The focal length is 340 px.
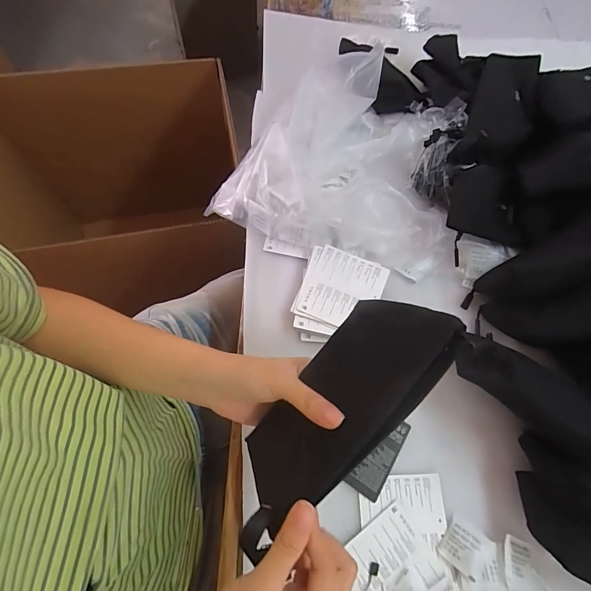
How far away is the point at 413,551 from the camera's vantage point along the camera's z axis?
1.123 ft

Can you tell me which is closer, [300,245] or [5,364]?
[5,364]

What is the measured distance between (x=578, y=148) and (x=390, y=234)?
0.252 meters

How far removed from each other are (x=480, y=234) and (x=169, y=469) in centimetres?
46.7

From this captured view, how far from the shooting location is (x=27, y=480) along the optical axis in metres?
0.220

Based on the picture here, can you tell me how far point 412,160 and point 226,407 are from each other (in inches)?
16.77

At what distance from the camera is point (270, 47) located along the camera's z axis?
798 mm

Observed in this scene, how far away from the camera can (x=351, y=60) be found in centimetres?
51.6

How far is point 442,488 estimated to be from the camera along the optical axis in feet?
1.200

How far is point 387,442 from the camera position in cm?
37.8

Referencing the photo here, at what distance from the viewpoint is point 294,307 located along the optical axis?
41.3cm

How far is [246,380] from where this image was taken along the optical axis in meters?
0.276

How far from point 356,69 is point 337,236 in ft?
0.892

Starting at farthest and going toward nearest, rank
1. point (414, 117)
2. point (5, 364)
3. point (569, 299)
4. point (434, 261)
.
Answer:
point (414, 117) > point (434, 261) > point (569, 299) > point (5, 364)

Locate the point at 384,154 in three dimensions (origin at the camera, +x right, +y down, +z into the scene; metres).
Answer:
(0.123, -0.195, 0.474)

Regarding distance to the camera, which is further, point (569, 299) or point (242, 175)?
point (242, 175)

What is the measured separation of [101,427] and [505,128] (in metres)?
0.569

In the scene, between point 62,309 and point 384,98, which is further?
point 384,98

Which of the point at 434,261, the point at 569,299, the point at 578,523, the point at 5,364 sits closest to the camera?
the point at 5,364

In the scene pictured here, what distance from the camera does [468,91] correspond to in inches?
19.17

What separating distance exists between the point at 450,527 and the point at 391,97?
585 millimetres

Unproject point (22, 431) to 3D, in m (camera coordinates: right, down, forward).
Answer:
(-0.178, 0.088, 0.223)

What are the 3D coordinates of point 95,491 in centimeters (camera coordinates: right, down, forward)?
(-15.6, 15.2, 26.7)
